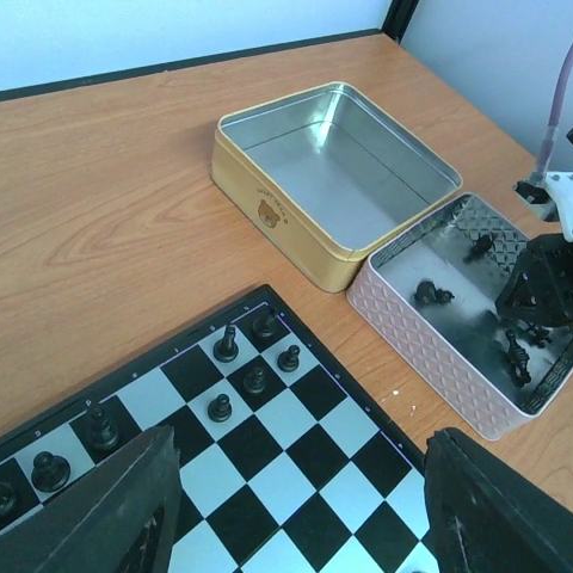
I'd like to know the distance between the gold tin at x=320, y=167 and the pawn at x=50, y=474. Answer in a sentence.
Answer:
Going straight from the gold tin at x=320, y=167 to the pawn at x=50, y=474 covers 37.3cm.
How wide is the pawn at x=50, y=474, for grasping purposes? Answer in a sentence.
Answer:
The pawn at x=50, y=474 is approximately 1.9cm in width.
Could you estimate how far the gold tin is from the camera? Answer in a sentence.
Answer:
The depth of the gold tin is 49.9cm.
